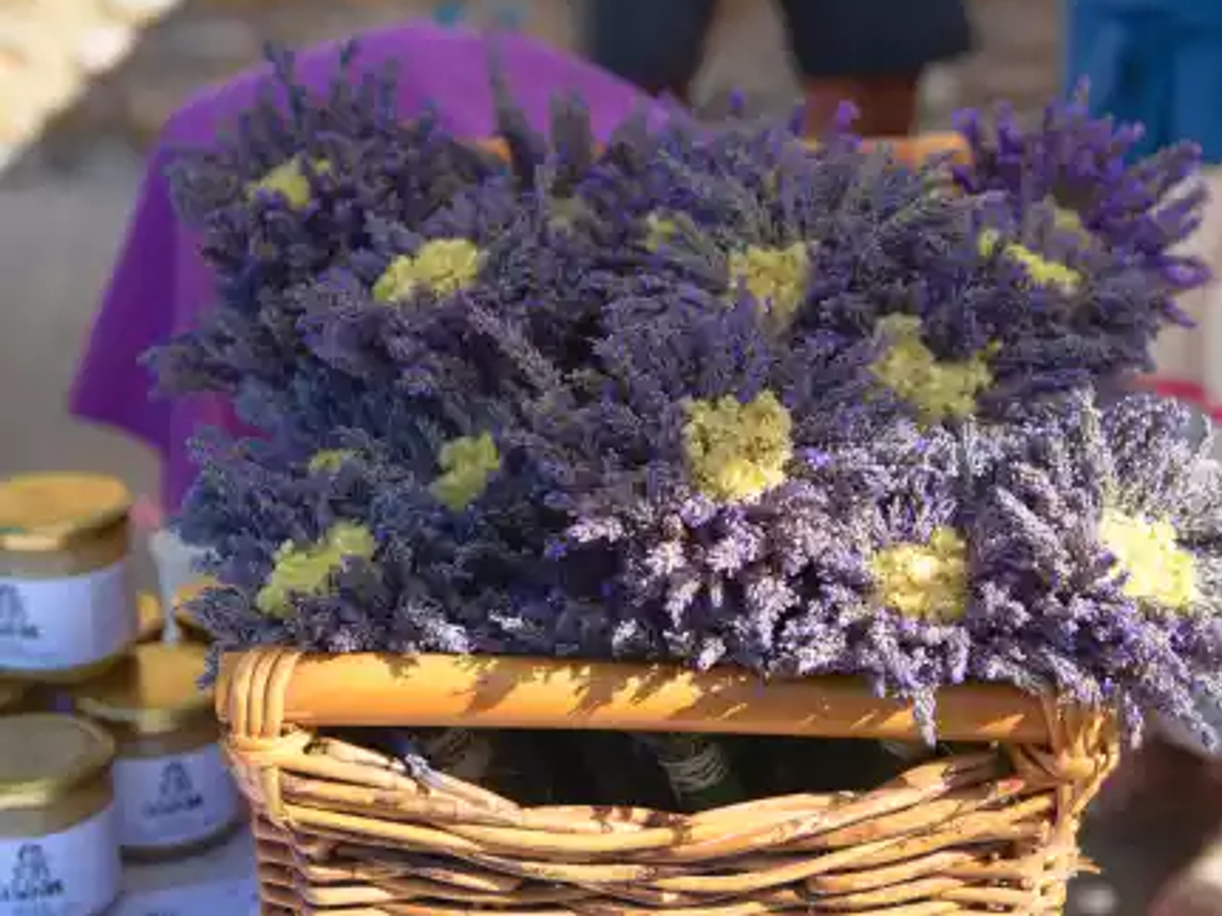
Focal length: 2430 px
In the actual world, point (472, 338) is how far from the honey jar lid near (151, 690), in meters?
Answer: Close to 0.284 m.
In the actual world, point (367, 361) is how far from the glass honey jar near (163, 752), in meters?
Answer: Close to 0.251 m.
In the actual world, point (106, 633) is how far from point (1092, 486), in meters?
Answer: Close to 0.499 m.
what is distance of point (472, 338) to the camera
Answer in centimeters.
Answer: Roughly 99.1 cm.
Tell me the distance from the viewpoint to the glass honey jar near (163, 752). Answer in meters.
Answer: Around 1.133 m.
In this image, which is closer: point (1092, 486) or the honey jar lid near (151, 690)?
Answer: Looks like point (1092, 486).
